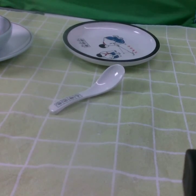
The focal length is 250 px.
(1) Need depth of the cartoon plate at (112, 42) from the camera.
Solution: 0.516 m
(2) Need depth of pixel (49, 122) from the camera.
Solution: 0.332 m
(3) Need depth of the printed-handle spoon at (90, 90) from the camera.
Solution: 0.382 m
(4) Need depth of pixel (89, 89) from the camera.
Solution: 0.384 m
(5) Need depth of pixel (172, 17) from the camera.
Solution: 0.595 m
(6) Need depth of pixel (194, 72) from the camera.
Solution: 0.451 m
